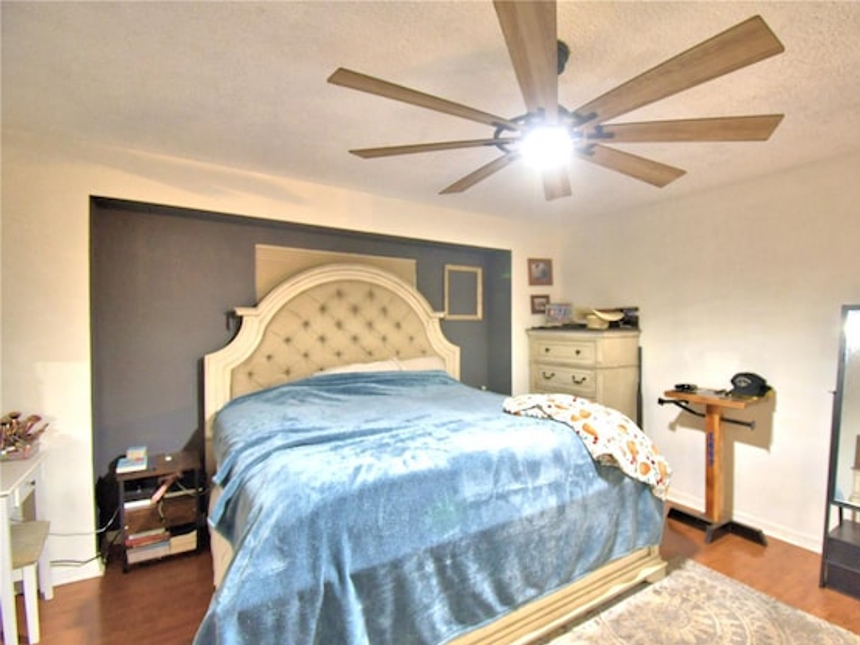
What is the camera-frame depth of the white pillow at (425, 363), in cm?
358.0
